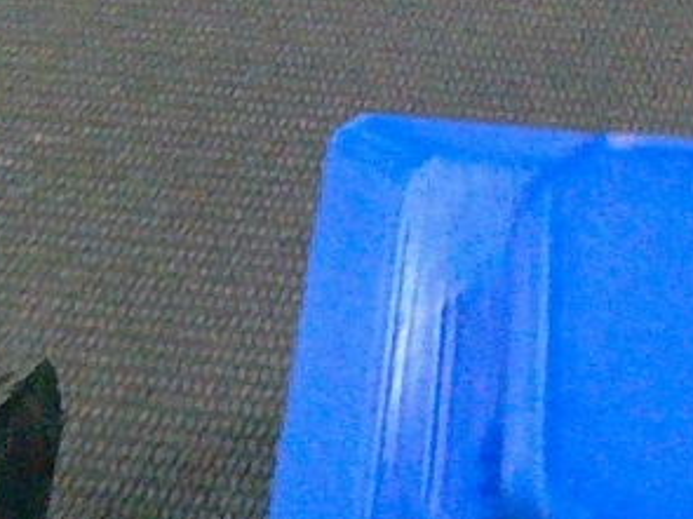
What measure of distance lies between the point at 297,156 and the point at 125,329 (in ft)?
0.119

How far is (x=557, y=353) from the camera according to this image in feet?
0.172

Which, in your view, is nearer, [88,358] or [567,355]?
[567,355]

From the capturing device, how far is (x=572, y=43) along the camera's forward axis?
151mm

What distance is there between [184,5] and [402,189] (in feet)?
0.326

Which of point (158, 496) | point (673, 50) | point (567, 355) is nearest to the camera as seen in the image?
point (567, 355)

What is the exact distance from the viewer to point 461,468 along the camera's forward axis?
0.195ft

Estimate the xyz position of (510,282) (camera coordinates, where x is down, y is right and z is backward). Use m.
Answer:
(0.001, 0.009, -0.054)

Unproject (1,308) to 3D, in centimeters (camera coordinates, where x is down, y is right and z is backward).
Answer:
(0.7, -4.8, -13.4)

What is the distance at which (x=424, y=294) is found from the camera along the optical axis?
2.58 inches

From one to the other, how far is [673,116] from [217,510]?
88mm

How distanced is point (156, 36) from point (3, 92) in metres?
0.026

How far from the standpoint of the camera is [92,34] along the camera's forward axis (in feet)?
0.509

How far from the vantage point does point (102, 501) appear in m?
0.120

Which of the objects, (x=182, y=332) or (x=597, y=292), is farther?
(x=182, y=332)

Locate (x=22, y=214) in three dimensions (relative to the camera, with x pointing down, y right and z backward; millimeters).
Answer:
(-7, -48, -140)

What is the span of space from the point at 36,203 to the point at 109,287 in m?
0.019

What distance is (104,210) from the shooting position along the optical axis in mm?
140

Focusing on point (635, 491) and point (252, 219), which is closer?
point (635, 491)

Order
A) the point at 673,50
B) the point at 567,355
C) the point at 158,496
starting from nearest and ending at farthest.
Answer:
the point at 567,355 → the point at 158,496 → the point at 673,50

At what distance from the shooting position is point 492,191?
6.9cm

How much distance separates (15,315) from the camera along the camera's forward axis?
0.133 m
